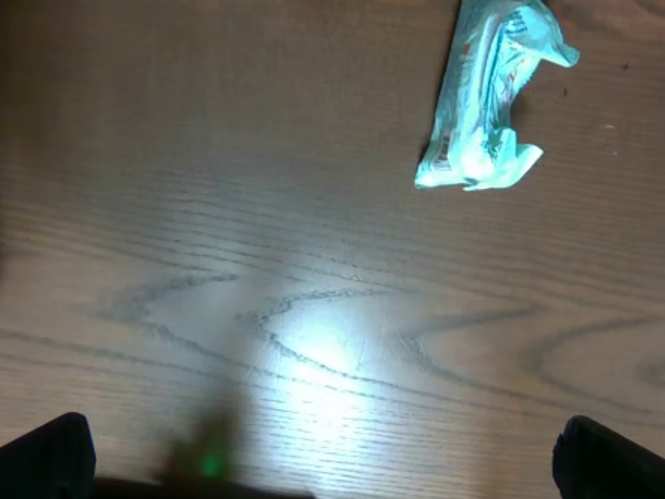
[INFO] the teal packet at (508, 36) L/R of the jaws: right
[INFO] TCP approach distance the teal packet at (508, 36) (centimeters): 20.4
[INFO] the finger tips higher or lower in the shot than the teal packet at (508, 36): lower
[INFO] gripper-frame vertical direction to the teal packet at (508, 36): up
